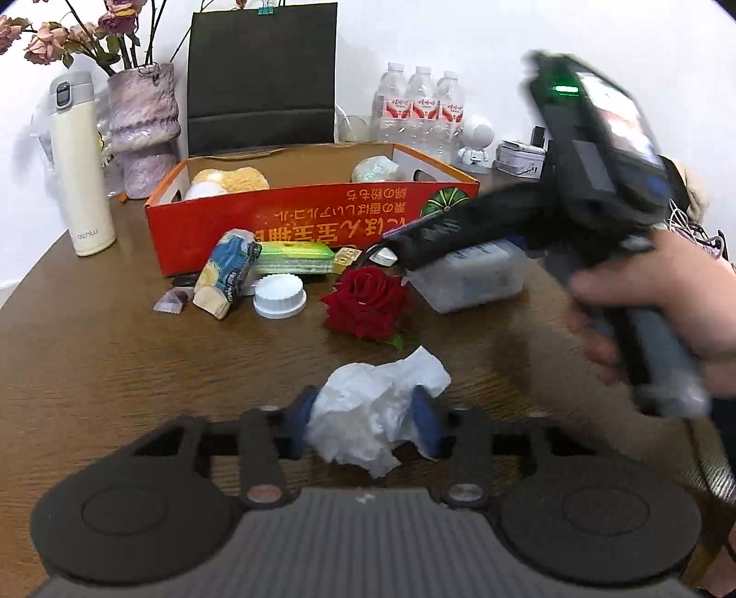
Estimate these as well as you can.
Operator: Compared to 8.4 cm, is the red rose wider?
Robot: No.
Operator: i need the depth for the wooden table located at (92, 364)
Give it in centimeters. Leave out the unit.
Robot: 18.9
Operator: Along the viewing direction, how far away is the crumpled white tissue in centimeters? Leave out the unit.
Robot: 13.2
